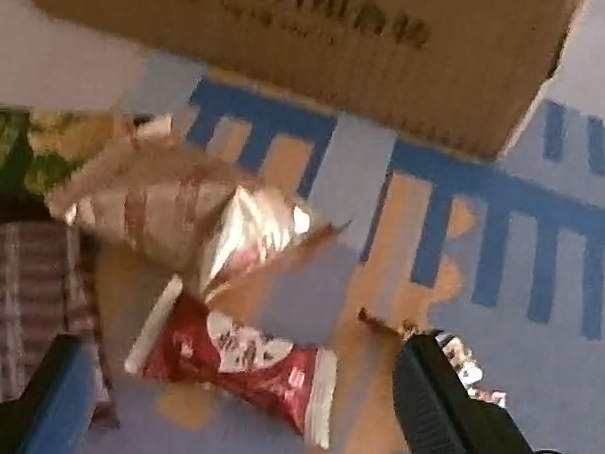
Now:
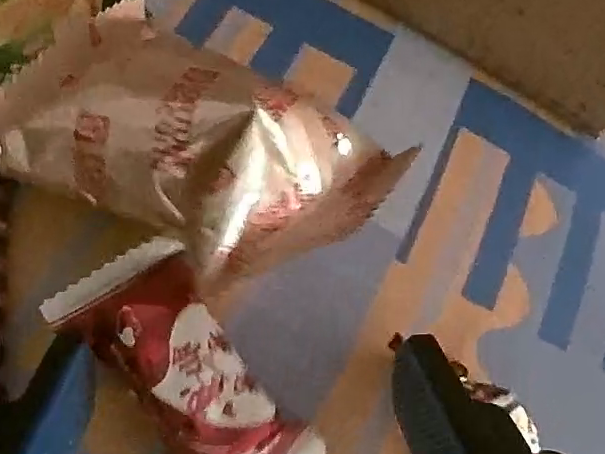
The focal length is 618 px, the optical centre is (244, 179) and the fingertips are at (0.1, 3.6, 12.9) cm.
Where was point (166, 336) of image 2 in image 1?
[207, 339]
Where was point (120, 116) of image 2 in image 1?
[153, 192]
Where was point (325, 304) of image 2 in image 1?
[313, 298]
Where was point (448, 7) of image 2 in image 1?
[370, 91]
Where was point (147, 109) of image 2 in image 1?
[170, 188]
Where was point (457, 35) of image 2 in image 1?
[381, 109]
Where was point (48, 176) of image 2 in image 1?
[108, 230]
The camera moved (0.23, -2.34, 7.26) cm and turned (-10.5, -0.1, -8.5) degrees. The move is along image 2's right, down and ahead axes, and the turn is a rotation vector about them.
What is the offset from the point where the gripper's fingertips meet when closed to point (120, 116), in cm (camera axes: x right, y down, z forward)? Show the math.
Match in image 1: (153, 192)
Lens distortion: small
Without the rotation = (153, 192) rotated by (10.5, 0.1, 8.5) degrees = (160, 64)
Disparity in y = 64 − 116 = -52 px
Pixels from centre = 64 − 179 = -115 px
Depth = (focal length × move down − pixels from centre × move ahead) ÷ disparity = (618 × (-2.34) − (-115) × 7.26) ÷ (-52) = (-1446.12 − (-834.9)) ÷ (-52) = -611.22 ÷ (-52) = 11.8 cm
Right of the camera = (x − centre x) × depth ÷ focal length = (120 − 244) × 11.8 ÷ 618 = -2.4 cm
Down from the camera = (y − centre y) × depth ÷ focal length = (116 − 179) × 11.8 ÷ 618 = -1.2 cm
From the fingertips = (right, down, depth) − fingertips = (-2.4, -1.2, 11.8) − (0.1, 3.6, 12.9) = (-2.5, -4.8, -1.1) cm
Between the fingers? no
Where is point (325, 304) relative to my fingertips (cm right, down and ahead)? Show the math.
Match in image 1: (313, 298)
Lens distortion: small
Without the rotation = (313, 298) rotated by (10.5, 0.1, 8.5) degrees = (303, 192)
Disparity in y = 192 − 304 = -112 px
Pixels from centre = 192 − 179 = 13 px
Depth = (focal length × move down − pixels from centre × move ahead) ÷ disparity = (618 × (-2.34) − 13 × 7.26) ÷ (-112) = (-1446.12 − 94.38) ÷ (-112) = -1540.5 ÷ (-112) = 13.8 cm
Right of the camera = (x − centre x) × depth ÷ focal length = (325 − 244) × 13.8 ÷ 618 = 1.8 cm
Down from the camera = (y − centre y) × depth ÷ focal length = (304 − 179) × 13.8 ÷ 618 = 2.8 cm
From the fingertips = (right, down, depth) − fingertips = (1.8, 2.8, 13.8) − (0.1, 3.6, 12.9) = (1.7, -0.8, 0.9) cm
Between the fingers? maybe
